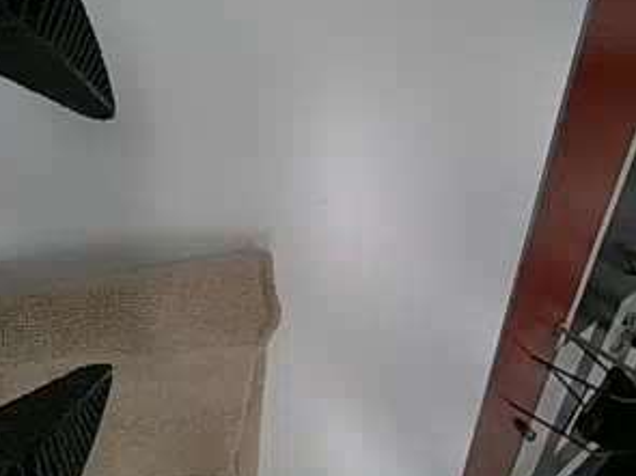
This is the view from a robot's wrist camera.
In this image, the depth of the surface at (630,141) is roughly one hundred one inches.
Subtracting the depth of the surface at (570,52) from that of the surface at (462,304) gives four inches.
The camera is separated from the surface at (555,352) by one hundred thirty-two inches.
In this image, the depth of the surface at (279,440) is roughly seventeen inches.
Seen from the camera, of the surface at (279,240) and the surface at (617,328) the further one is the surface at (617,328).
